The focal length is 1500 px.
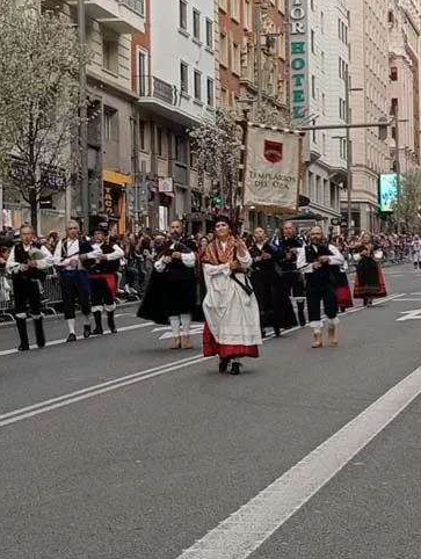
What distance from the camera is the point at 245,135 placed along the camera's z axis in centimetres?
2749

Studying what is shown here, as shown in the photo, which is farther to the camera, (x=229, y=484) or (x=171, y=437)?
(x=171, y=437)

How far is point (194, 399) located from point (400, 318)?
14364 mm

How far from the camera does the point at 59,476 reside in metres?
9.04

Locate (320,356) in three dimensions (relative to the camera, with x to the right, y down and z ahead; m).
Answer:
(1.36, 0.95, 18.52)

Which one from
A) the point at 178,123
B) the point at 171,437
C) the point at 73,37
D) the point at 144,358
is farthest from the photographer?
the point at 178,123

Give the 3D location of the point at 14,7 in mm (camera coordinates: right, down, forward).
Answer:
(-4145, -5751, 31529)

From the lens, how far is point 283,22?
76.1 m

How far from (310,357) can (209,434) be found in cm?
752

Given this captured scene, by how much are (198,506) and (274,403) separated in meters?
5.21

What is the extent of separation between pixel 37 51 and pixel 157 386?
60.1 ft

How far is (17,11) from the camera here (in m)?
31.1

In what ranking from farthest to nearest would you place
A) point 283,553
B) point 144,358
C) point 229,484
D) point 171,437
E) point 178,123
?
point 178,123 → point 144,358 → point 171,437 → point 229,484 → point 283,553

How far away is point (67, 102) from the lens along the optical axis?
3296 cm

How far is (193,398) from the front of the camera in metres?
13.6

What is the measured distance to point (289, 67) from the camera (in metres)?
76.6

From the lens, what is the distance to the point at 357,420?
11679 mm

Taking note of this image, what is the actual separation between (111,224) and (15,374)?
24037 millimetres

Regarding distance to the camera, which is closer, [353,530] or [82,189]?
[353,530]

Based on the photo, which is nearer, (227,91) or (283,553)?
(283,553)

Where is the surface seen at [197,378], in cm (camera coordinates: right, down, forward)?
(-13, 103, 1556)

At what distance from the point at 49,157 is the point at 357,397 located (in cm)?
2521

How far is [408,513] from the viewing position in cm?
782
